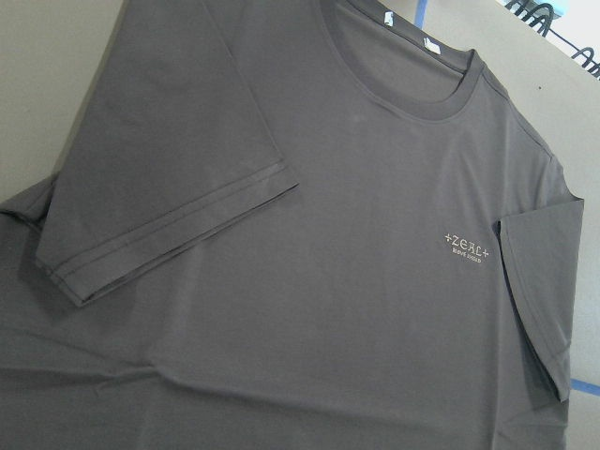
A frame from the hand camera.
Find the distance between the spot at (403, 340) and the spot at (121, 200). Report lengths in centimeters. Just the number. -> 23.2
how far apart the spot at (190, 197) and the spot at (110, 410)
Report lengths in centimeters. Just the number. -> 13.3
What's the length of the vector from the spot at (422, 301) to the spot at (195, 215)? Report lengths in centimeters. Just the number. -> 19.9
